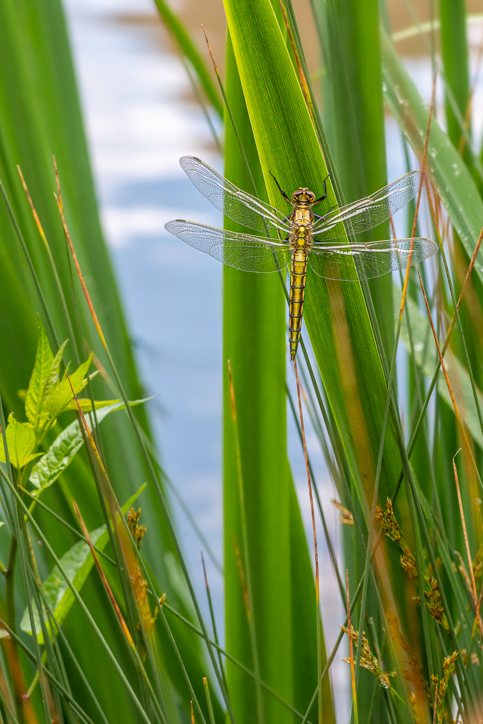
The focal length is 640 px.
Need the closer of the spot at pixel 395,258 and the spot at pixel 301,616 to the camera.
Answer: the spot at pixel 395,258
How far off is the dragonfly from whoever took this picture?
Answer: 18.3 cm
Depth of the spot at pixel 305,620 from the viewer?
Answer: 21.9 cm
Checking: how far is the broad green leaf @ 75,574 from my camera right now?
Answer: 16.2 cm
